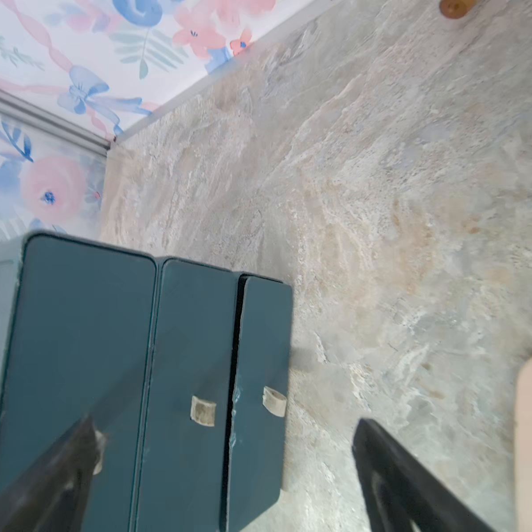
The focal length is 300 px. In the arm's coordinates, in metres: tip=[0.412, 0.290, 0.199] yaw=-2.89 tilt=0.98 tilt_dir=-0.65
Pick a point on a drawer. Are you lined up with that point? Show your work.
Drawer: pixel (195, 314)
Going straight down, the gripper lands at: (397, 386)
Offset right in the image ≈ -0.092 m
Offset up in the image ≈ 0.046 m
Image right, in the arm's axes = (cos(yaw), sin(yaw)) = (cos(-2.89), sin(-2.89)) = (-0.969, -0.249)
Image up, in the arm's axes = (-sin(yaw), cos(yaw)) = (0.249, -0.969)
Move = offset right · image right + offset up · image up = -0.092 · (-0.969, -0.249) + 0.046 · (0.249, -0.969) = (0.101, -0.022) m
New position = tip + move = (0.412, 0.290) + (0.101, -0.022) = (0.513, 0.268) m
Distance to move = √(0.101² + (-0.022)²) = 0.103 m
Lined up (within 0.02 m)? 0.103 ≥ 0.02, so no
